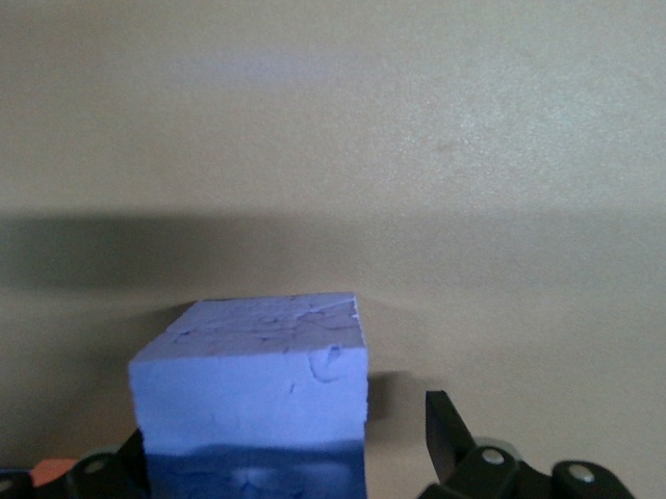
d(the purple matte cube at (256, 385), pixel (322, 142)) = 3.6 inches
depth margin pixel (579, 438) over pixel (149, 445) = 2.8 inches
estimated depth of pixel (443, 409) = 5.2 inches
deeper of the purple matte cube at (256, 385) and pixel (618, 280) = pixel (618, 280)
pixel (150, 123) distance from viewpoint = 5.9 inches
